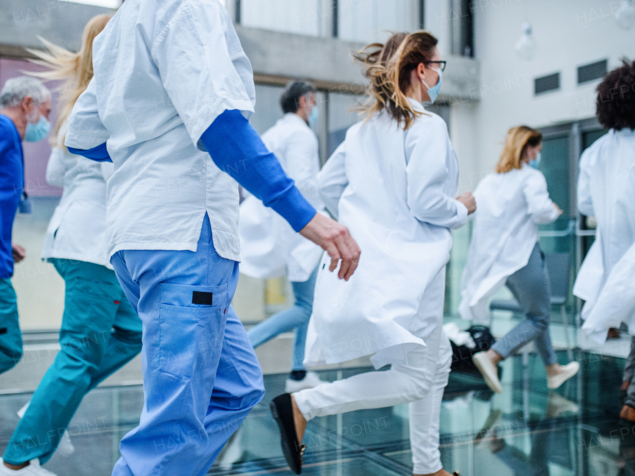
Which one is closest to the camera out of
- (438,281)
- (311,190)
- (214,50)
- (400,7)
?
(214,50)

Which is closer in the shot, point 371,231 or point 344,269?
point 344,269

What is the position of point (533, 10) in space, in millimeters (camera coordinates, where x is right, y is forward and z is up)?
(2381, 7047, 2514)

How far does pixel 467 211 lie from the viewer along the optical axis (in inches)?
84.7

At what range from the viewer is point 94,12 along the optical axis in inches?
200

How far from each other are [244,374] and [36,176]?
4.31 metres

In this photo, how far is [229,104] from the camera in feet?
3.67

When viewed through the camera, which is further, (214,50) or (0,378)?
(0,378)

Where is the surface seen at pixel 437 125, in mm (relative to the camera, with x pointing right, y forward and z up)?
(392, 2073, 367)

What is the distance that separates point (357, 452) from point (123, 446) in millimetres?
1591

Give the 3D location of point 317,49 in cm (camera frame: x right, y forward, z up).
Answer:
(0, 621, 186)

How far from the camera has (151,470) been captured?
115 cm

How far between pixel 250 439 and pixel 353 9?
548cm

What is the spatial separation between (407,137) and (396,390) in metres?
0.82

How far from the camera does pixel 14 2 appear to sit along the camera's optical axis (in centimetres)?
477

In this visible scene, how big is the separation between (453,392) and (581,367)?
1309mm

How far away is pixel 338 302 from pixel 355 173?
0.46 metres

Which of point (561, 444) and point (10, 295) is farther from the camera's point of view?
point (561, 444)

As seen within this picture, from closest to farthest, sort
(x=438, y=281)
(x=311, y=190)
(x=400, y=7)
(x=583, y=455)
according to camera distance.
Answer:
(x=438, y=281) → (x=583, y=455) → (x=311, y=190) → (x=400, y=7)

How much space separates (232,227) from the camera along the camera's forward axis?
1250 mm

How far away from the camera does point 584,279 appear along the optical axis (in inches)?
131

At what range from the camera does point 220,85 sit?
44.4 inches

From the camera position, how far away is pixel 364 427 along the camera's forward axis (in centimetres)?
300
